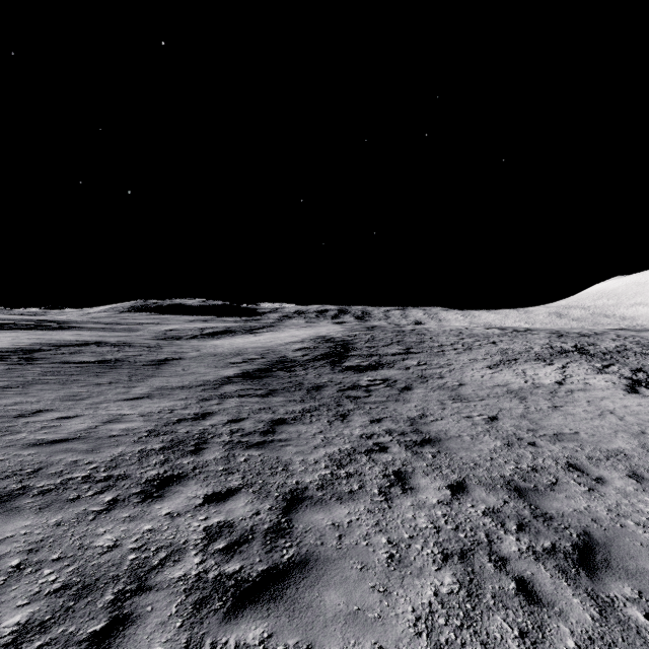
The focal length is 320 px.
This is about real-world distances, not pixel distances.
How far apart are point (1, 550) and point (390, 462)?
5938 mm

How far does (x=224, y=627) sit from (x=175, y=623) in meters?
0.43

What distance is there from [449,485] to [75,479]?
6.34 metres

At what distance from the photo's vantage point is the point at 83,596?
120 inches

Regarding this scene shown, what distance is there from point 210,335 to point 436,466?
3554 cm

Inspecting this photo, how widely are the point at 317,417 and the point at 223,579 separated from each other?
6.66m

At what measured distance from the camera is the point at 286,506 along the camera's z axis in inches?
192

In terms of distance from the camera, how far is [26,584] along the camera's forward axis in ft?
10.3

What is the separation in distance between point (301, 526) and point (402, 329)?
3975 centimetres

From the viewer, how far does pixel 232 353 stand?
2173 cm

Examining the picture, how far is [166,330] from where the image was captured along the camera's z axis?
41.5 metres

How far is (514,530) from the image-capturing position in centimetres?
466

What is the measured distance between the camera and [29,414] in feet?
27.0

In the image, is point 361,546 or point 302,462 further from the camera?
point 302,462

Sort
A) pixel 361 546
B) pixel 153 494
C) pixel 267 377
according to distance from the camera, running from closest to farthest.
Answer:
pixel 361 546
pixel 153 494
pixel 267 377

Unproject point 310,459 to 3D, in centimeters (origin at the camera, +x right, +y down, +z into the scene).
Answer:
(-28, 281, 673)

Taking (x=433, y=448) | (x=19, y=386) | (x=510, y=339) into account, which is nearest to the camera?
(x=433, y=448)

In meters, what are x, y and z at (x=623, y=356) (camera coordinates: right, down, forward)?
(21.93, 2.35, 23.83)

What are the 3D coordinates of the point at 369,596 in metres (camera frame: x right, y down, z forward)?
(0.46, 2.78, 3.32)

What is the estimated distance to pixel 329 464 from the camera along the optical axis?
655cm

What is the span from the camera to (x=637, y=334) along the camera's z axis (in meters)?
38.0

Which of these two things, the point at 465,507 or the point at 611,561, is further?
the point at 465,507

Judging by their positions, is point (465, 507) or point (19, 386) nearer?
point (465, 507)
